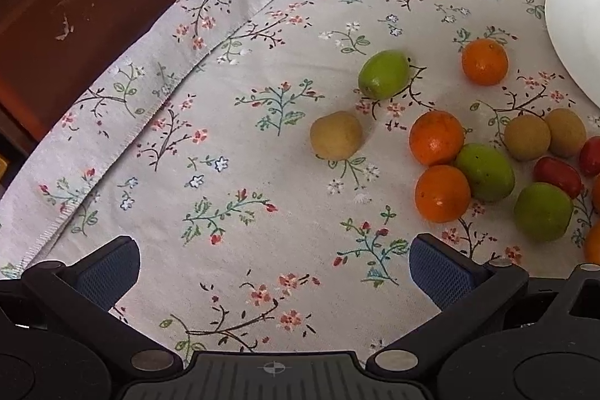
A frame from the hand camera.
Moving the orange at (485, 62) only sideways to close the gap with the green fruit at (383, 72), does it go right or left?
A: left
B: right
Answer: A
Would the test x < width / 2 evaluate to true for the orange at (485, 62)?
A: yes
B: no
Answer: B
